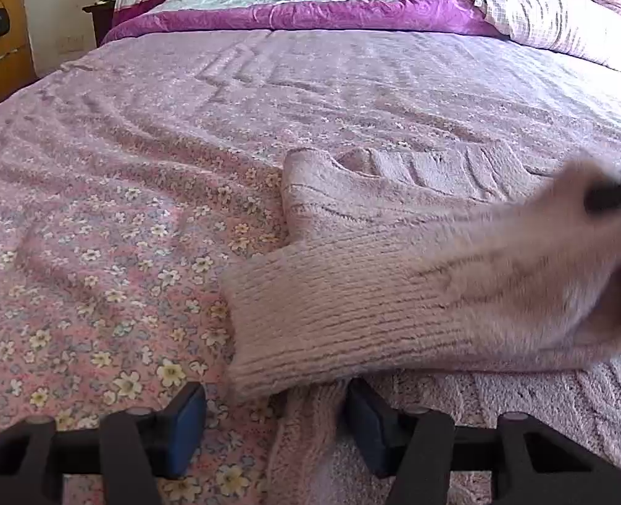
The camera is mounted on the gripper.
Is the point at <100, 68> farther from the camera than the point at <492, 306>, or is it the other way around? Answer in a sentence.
Of the two, the point at <100, 68> and the point at <492, 306>, the farther is the point at <100, 68>.
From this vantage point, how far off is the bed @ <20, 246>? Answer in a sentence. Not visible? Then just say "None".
In this image, the depth of the bed @ <20, 246> is roughly 9.6 in.
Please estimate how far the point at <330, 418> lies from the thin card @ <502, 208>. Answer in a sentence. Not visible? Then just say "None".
None
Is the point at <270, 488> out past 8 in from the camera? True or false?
False.
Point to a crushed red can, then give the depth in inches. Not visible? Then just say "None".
None
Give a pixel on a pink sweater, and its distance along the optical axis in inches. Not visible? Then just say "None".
<483, 284>, 6.4 in
